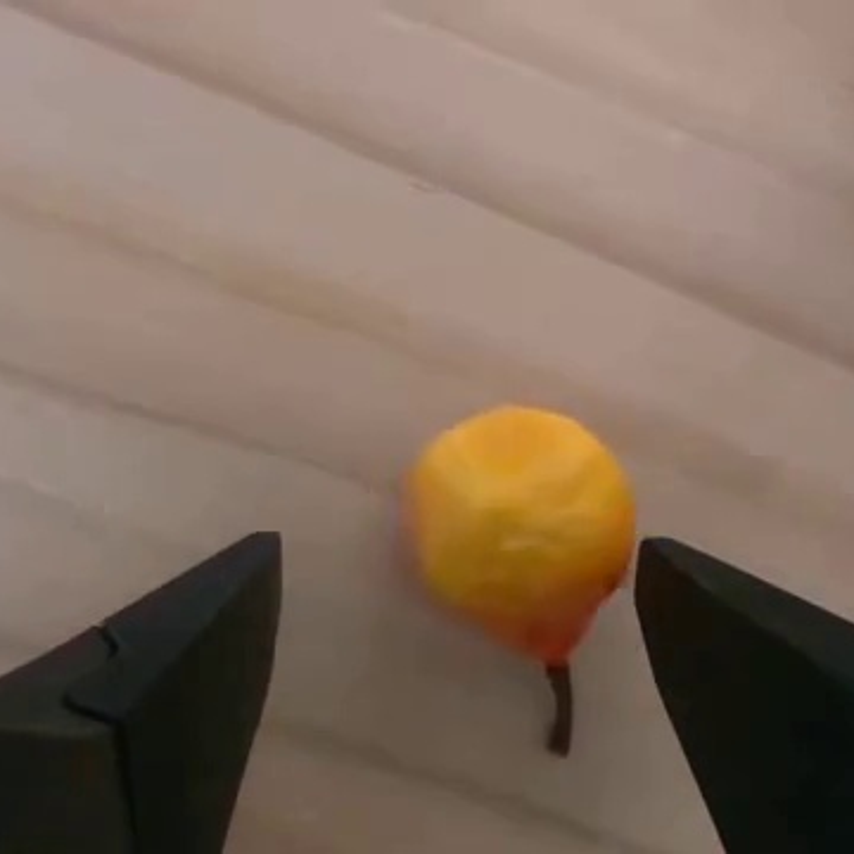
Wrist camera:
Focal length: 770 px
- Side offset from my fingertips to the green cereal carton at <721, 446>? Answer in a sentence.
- I can't find the green cereal carton in this picture.
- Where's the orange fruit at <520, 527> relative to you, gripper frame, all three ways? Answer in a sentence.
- Getting the fingertips onto the orange fruit at <520, 527> requires moving 0.4 centimeters to the right, 1.1 centimeters up and 1.0 centimeters back.
